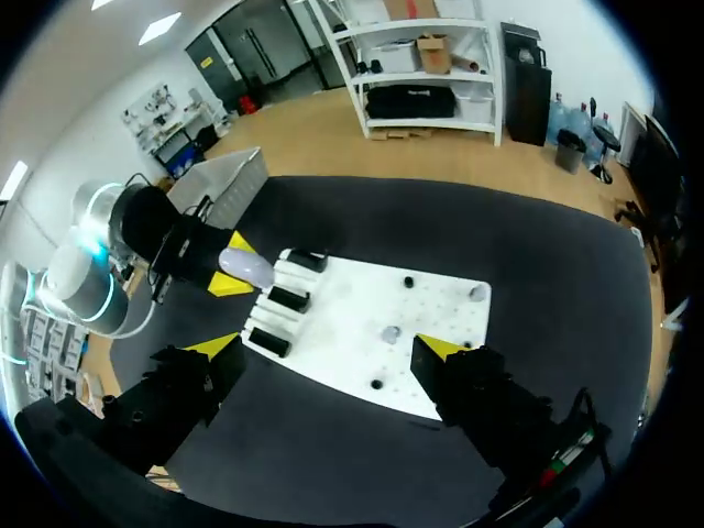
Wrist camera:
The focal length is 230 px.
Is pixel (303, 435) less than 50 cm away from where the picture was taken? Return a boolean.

True

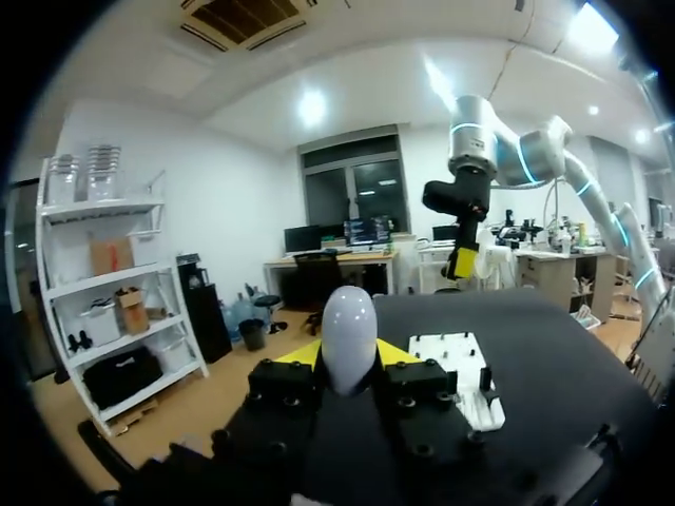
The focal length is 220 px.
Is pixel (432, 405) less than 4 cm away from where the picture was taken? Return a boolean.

False

